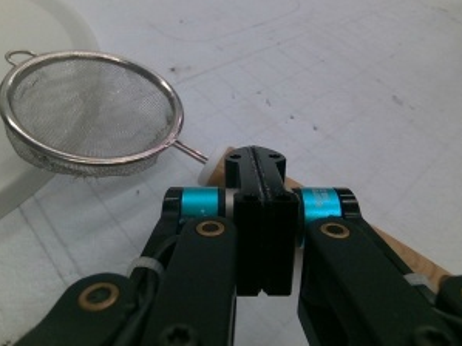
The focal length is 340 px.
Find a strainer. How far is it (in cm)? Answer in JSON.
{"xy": [90, 110], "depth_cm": 13.4}
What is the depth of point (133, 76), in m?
0.15
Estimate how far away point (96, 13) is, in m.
0.23
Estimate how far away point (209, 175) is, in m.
0.14
